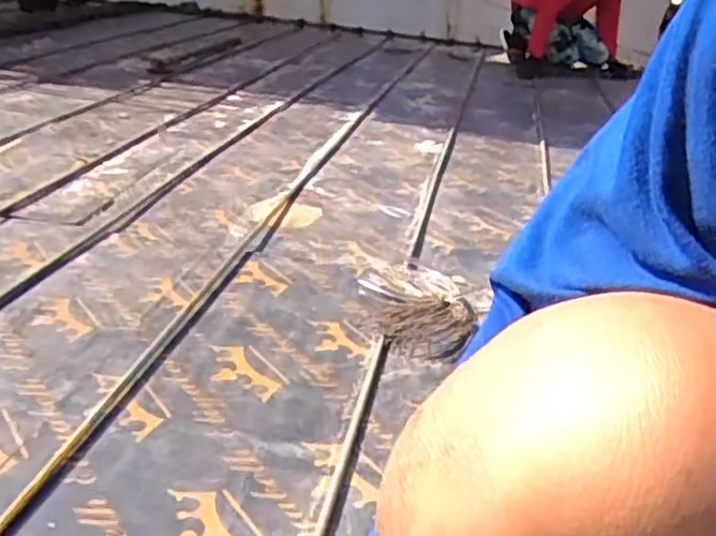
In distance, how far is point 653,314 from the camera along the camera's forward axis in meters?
0.23

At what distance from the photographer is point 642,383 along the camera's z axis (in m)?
0.20

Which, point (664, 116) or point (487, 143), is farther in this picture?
point (487, 143)

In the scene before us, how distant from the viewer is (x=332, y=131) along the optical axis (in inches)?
97.73

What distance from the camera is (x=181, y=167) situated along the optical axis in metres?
1.98

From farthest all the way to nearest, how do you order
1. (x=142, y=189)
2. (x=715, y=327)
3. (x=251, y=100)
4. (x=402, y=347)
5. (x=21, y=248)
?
(x=251, y=100) > (x=142, y=189) > (x=21, y=248) > (x=402, y=347) > (x=715, y=327)

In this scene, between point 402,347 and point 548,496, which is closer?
point 548,496

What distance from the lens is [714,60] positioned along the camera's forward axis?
8.50 inches

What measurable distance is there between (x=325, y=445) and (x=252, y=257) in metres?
0.59

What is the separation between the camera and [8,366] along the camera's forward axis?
1.07 m

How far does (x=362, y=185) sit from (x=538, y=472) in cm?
176.1

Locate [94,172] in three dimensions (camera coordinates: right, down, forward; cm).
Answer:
(-65.2, -23.8, 187.7)

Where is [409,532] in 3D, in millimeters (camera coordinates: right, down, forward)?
(16, 83, 239)

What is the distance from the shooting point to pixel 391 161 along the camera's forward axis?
2.19 m

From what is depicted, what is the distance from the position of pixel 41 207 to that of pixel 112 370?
721 millimetres

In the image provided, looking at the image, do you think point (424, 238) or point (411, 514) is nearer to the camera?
point (411, 514)

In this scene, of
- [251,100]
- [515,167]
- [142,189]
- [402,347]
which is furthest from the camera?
[251,100]

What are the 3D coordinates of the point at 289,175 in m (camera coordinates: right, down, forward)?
(-0.180, -0.245, 2.005)

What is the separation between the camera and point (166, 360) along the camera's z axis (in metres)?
1.11

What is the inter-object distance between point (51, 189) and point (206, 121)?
2.450ft

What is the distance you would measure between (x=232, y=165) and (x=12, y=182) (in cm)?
54.3

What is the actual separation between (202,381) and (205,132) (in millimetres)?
1337

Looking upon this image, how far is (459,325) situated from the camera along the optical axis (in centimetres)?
122.6
